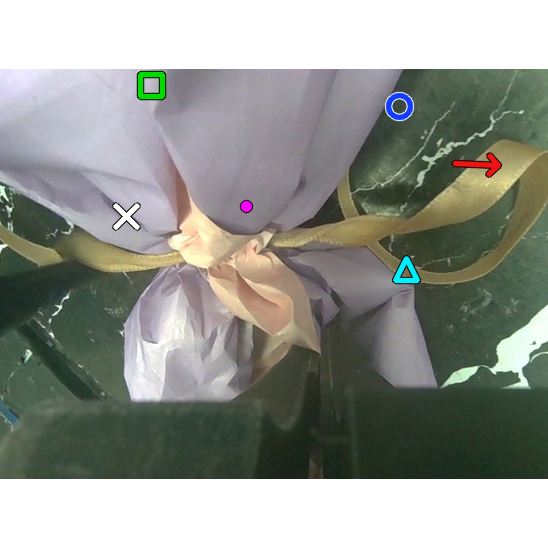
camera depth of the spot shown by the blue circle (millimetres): 119
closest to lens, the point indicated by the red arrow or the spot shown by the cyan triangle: point indicated by the red arrow
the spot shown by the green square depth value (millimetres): 71
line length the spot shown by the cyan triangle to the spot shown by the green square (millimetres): 92
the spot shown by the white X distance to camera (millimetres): 100
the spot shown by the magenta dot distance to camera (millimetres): 93
